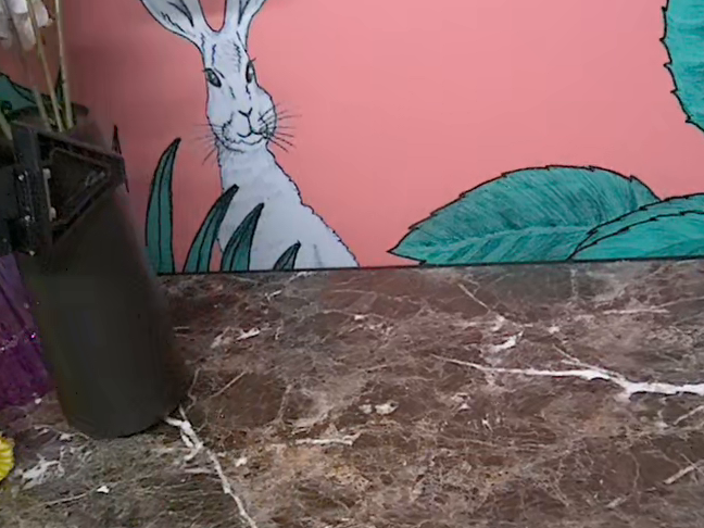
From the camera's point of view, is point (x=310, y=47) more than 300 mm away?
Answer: yes
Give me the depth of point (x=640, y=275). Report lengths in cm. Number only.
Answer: 59.6
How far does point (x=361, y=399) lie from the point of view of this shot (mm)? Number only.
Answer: 538
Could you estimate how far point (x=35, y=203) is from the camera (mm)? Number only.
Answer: 430
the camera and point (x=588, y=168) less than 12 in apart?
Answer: no
